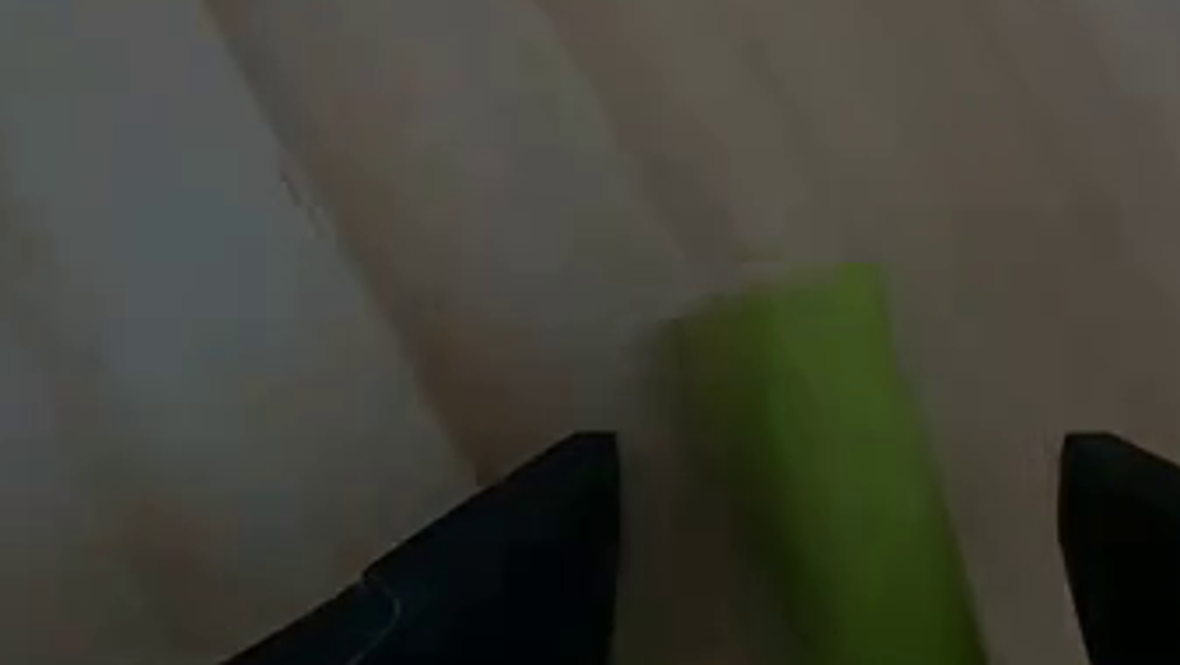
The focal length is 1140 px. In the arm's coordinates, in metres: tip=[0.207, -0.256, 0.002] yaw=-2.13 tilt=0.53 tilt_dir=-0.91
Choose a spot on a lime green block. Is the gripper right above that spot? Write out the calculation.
Lime green block: pixel (842, 537)
Spot straight below the gripper: (845, 475)
Gap right in the image ≈ -0.001 m
Gap up in the image ≈ -0.006 m
Image right, in the arm's axes = (cos(yaw), sin(yaw)) = (cos(-2.13), sin(-2.13)) = (-0.531, -0.848)
Image up, in the arm's axes = (-sin(yaw), cos(yaw)) = (0.848, -0.531)
Move = gap right · image right + gap up · image up = -0.001 · (-0.531, -0.848) + (-0.006) · (0.848, -0.531) = (-0.005, 0.004) m
Target = tip + move = (0.207, -0.256) + (-0.005, 0.004) = (0.202, -0.252) m
Length of the move = √((-0.005)² + 0.004²) = 0.006 m
Lined up (within 0.02 m)? 0.006 < 0.02, so yes
